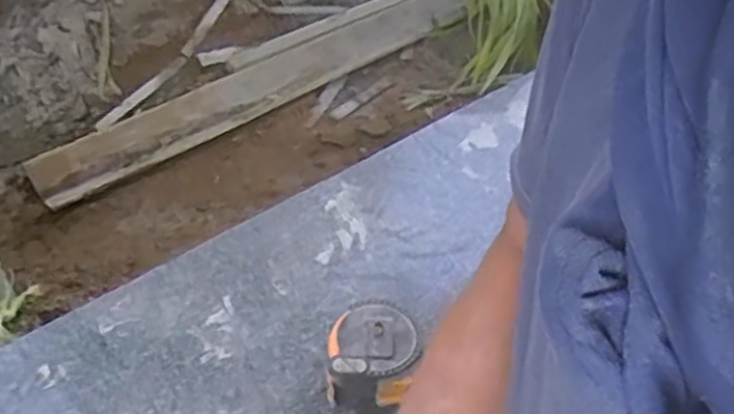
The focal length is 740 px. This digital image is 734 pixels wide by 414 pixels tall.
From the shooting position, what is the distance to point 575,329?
16.3 centimetres

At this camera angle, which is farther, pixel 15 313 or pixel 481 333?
pixel 15 313

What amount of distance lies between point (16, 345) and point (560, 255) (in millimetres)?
511

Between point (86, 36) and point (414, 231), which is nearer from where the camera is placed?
point (414, 231)

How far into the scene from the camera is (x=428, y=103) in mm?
969

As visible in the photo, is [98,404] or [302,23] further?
[302,23]

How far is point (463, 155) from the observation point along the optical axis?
0.739 metres

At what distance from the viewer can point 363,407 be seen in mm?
533

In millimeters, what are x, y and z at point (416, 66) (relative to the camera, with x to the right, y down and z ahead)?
(70, -200, 1054)

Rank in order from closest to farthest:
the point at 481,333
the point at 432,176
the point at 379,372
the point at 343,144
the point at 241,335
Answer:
the point at 481,333 < the point at 379,372 < the point at 241,335 < the point at 432,176 < the point at 343,144

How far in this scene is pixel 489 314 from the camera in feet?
1.290

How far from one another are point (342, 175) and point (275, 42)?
34.7 centimetres

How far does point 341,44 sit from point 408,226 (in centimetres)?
42.1

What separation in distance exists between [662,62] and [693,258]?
4.4 cm

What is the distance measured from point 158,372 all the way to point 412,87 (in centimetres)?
58.1

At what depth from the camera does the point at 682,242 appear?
0.151 m

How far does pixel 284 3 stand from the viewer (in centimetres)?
106.1

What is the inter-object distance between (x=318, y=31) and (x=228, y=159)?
9.47 inches

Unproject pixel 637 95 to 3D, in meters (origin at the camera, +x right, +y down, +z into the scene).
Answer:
(0.062, -0.026, 0.171)

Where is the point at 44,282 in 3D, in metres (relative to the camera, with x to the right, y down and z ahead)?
(-0.324, 0.076, 0.749)

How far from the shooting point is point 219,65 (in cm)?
94.2

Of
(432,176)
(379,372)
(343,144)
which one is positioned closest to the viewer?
(379,372)

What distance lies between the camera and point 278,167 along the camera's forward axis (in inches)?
35.04
